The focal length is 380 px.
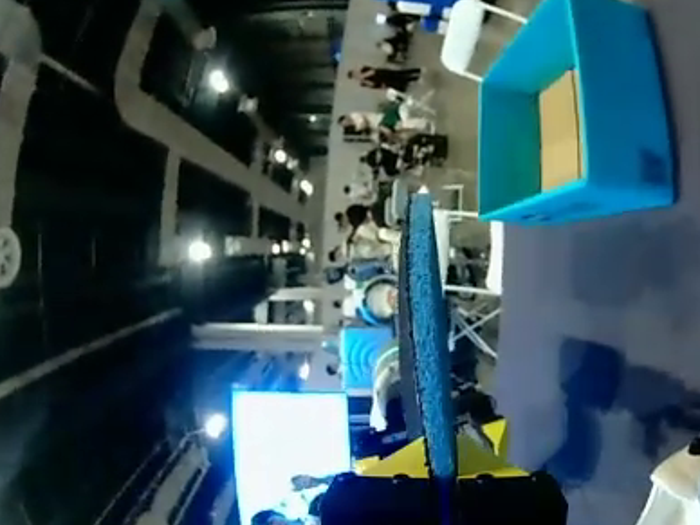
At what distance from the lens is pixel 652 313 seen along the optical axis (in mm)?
362

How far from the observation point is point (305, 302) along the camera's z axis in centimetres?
685.9

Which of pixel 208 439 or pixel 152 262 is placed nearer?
pixel 152 262

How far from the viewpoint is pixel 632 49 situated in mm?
327

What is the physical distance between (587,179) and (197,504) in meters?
7.051

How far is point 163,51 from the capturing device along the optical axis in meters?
4.939

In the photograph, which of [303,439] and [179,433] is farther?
[179,433]

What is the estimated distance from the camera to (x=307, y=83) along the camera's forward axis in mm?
7117

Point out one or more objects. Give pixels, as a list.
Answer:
- insole (424,322)

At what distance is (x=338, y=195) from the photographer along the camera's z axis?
673.6 cm

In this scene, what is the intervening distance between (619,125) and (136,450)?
615.4 cm

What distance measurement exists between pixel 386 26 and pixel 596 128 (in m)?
6.742

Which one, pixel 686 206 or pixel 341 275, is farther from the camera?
pixel 341 275

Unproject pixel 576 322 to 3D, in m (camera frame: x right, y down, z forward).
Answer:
(0.377, 0.097, 0.550)

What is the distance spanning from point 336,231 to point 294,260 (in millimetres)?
1120

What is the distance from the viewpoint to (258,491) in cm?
174.3

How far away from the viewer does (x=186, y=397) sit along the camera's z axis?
5.819 metres

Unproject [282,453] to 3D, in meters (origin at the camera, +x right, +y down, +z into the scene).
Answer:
(-0.407, 0.986, 1.823)
